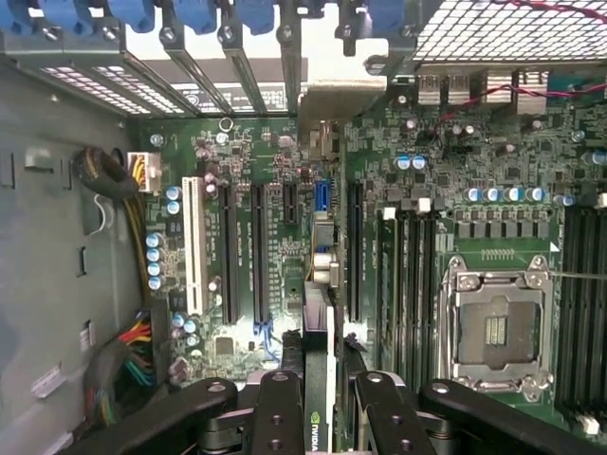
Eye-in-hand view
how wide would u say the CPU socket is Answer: Around 7.6 centimetres.
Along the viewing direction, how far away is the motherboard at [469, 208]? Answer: Around 24.2 centimetres.
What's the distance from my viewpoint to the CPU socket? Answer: Around 24.7 centimetres.
